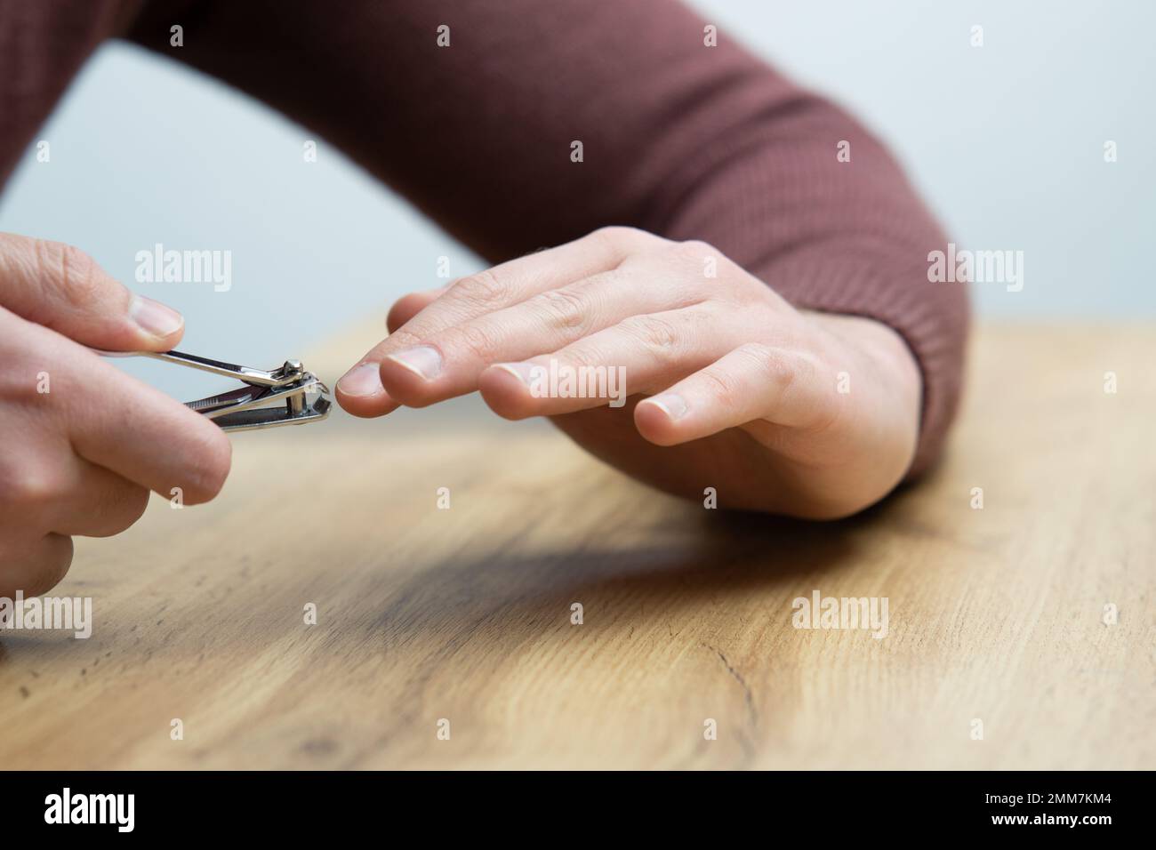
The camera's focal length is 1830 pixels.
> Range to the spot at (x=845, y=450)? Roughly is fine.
47 cm
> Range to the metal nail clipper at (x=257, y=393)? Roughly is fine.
43 cm
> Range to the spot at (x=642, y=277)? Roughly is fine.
45 cm
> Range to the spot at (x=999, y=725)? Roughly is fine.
38 cm
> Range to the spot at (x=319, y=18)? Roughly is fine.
60 cm
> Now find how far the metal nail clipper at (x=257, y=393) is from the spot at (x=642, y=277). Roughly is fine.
10 cm
